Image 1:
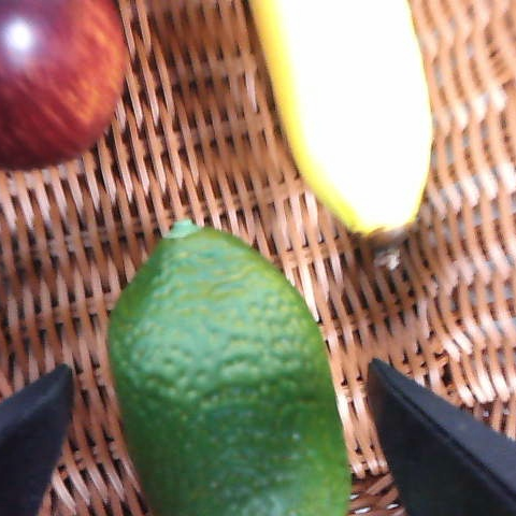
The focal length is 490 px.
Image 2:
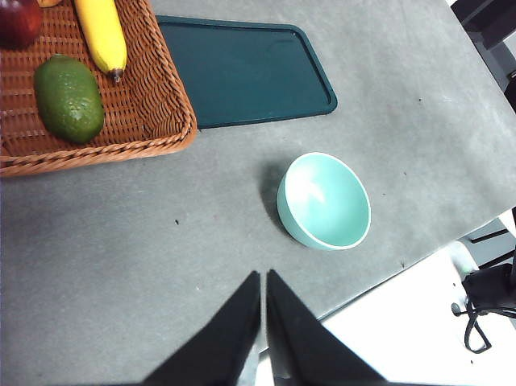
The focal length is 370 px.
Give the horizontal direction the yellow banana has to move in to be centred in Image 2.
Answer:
Right.
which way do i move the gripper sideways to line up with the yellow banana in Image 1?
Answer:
Right.
